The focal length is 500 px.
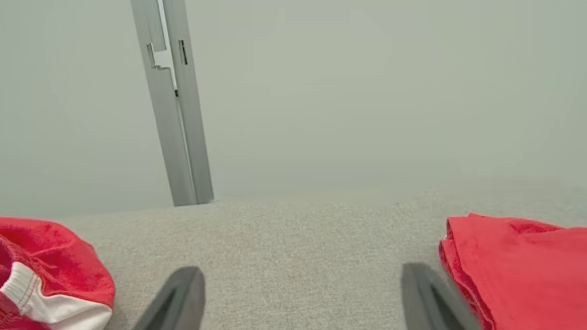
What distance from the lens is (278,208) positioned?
0.498 metres

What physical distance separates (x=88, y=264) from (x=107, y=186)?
0.548m

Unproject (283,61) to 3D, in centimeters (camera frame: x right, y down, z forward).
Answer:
(-1.6, -15.4, 79.2)

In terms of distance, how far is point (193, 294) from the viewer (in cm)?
9.7

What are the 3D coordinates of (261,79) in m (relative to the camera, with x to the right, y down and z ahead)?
(-0.050, -0.129, 0.800)

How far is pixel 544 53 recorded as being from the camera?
2.643ft

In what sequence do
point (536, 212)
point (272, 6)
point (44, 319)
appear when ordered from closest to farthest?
point (44, 319), point (536, 212), point (272, 6)

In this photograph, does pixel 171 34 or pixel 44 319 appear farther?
pixel 171 34

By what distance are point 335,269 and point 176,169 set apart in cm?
51.5

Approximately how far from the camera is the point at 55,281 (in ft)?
0.966

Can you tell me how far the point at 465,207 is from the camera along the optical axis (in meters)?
0.475

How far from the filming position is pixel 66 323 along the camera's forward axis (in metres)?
0.284

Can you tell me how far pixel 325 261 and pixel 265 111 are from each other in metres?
0.465

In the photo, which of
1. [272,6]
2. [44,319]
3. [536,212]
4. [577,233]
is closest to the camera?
[44,319]

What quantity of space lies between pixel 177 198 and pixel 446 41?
495 mm

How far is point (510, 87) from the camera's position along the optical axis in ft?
2.691

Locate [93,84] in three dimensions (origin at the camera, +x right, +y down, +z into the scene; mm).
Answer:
(-305, -122, 778)

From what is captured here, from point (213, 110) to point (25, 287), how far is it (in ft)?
1.852

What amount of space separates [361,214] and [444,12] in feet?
1.444

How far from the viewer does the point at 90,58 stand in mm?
767

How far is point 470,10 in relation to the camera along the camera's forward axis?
78.0 cm

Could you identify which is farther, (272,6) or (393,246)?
(272,6)

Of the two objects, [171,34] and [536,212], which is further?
[171,34]
